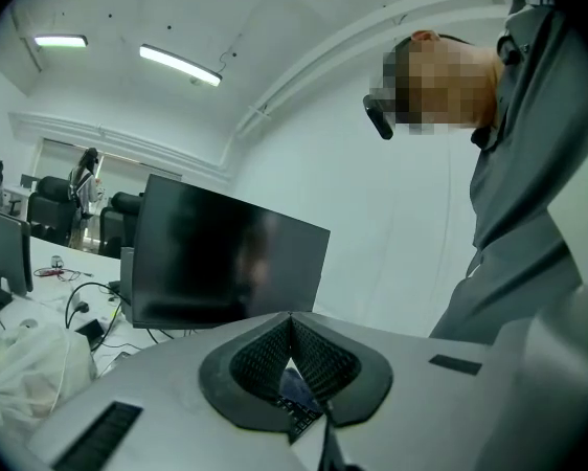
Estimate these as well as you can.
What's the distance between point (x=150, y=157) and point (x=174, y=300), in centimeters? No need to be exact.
About 286 cm
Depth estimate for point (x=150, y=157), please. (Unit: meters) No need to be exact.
About 1.81 m
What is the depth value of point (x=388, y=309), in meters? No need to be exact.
About 0.69 m
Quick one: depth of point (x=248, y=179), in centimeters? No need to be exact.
About 215 cm
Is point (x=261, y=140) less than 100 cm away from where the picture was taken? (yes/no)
No
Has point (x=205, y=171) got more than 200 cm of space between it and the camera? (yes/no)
Yes
